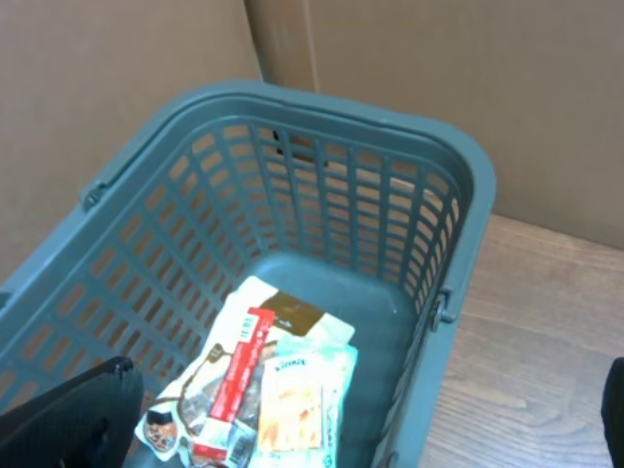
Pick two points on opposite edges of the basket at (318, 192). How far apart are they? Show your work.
Physical size ≈ 31.0 cm
Edge pixels: (28, 259), (467, 283)
Size in the image = √((467 - 28)² + (283 - 259)²) = 440 px
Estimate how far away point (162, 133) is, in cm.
38.2
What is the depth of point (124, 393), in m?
0.090
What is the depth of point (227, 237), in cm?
51.1
